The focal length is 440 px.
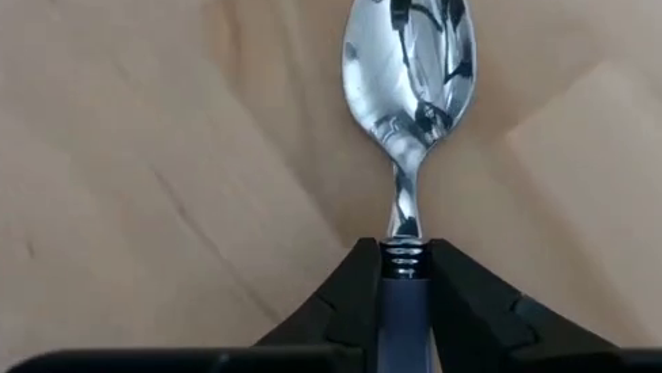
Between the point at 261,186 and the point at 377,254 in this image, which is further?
the point at 261,186

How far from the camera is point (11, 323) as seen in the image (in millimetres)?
118

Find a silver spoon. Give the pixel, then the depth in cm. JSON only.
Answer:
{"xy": [409, 48], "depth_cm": 10.0}

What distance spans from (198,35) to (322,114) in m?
0.041

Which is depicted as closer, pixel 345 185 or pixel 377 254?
pixel 377 254

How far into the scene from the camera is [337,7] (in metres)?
0.121

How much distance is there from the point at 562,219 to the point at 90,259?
0.123 metres

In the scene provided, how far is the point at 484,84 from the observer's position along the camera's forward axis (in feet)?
0.380

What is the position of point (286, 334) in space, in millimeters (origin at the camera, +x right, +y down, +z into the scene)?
(-6, 21, 63)

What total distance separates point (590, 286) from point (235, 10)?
4.73 inches

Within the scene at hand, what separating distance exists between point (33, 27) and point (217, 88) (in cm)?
5.5

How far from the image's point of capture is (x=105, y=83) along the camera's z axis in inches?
4.88

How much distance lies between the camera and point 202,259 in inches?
4.57

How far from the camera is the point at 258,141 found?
118 millimetres

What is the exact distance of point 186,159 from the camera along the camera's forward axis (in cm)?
11.9

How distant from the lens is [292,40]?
12.1 centimetres

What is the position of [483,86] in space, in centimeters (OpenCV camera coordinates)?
(4.1, -2.7, 11.6)
